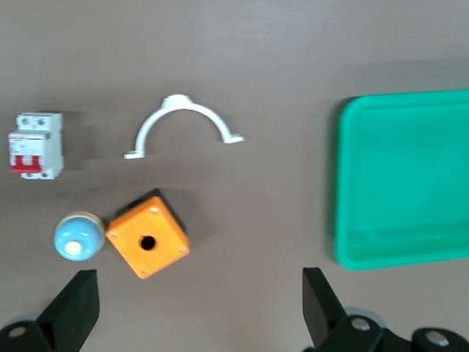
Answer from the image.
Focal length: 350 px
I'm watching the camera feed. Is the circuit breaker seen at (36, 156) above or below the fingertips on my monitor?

Above

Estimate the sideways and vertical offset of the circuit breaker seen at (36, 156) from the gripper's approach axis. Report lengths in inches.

Left by 7.7 in / up by 1.0 in

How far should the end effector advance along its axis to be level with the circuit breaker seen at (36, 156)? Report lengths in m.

0.228 m

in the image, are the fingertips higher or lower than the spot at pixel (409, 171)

Lower

